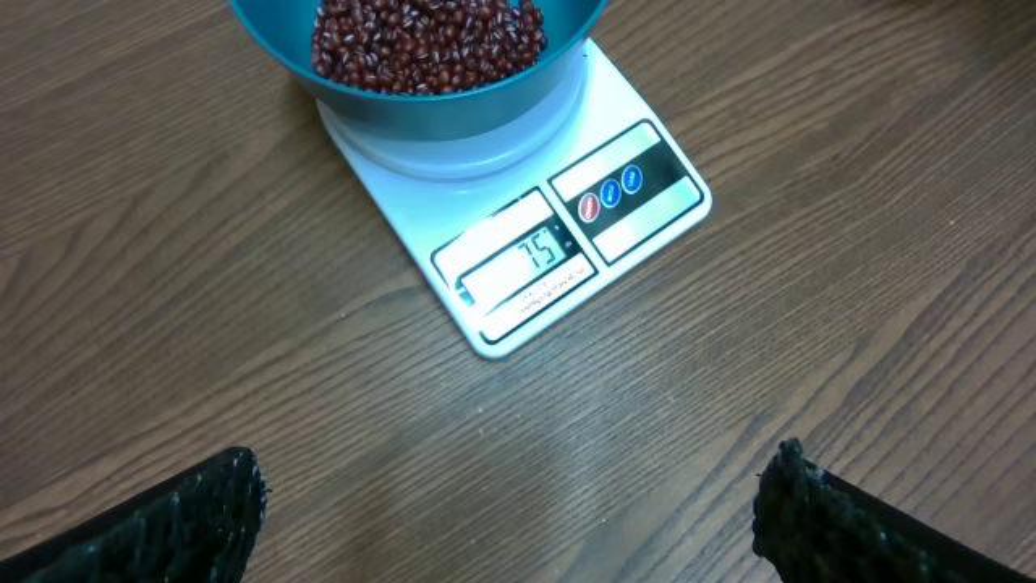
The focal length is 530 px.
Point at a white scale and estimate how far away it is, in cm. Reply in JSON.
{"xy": [530, 208], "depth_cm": 27.1}
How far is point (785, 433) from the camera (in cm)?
26.6
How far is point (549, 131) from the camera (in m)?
0.27
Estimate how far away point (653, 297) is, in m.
0.28
